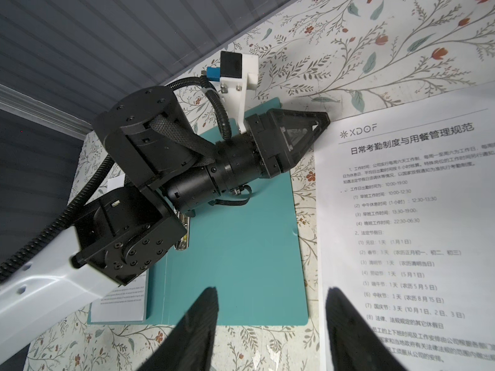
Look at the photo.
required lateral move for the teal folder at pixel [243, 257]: left
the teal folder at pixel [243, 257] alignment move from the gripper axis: 4 centimeters left, 14 centimeters down
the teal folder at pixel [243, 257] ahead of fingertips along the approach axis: 16 centimeters
